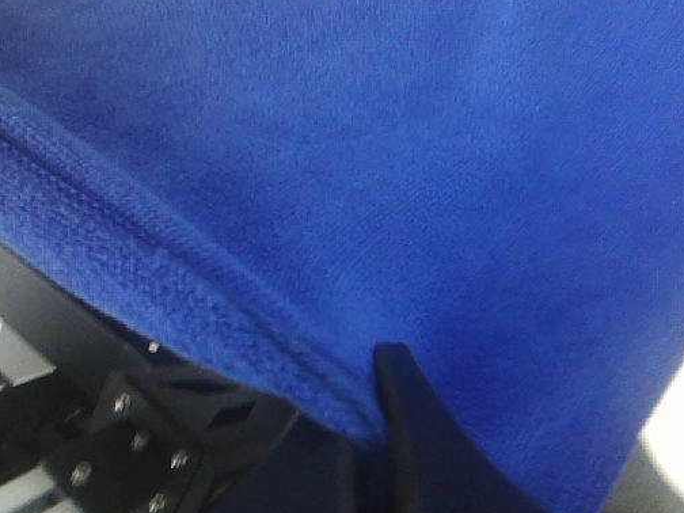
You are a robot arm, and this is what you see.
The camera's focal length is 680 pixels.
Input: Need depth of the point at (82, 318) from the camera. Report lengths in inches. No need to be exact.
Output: 19 inches
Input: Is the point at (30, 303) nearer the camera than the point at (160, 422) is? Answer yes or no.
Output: no
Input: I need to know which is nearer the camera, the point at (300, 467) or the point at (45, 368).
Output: the point at (300, 467)
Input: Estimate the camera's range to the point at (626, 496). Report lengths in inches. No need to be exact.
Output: 12 inches
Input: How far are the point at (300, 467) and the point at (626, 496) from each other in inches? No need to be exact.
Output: 11 inches
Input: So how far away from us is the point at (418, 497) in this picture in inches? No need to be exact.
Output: 3 inches
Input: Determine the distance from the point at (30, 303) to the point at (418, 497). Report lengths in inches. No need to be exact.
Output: 18 inches
